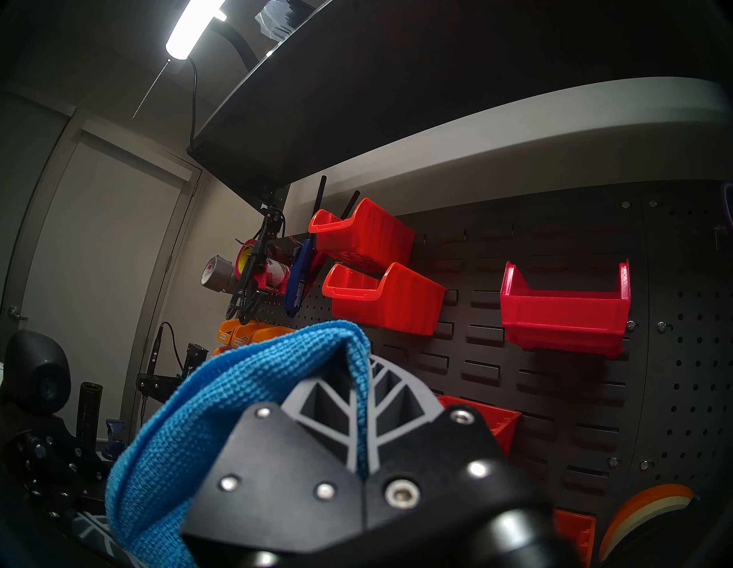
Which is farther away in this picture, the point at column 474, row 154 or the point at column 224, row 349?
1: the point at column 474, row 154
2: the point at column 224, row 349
2: the point at column 224, row 349
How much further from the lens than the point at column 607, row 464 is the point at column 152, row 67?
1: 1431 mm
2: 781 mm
1: 1431 mm
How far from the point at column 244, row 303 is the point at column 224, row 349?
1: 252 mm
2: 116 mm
1: 252 mm
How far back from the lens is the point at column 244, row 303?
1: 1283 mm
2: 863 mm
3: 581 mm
3: 581 mm
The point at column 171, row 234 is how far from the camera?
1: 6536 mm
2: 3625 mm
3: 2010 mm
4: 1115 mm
3: 2010 mm
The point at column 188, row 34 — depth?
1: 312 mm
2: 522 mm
2: 522 mm
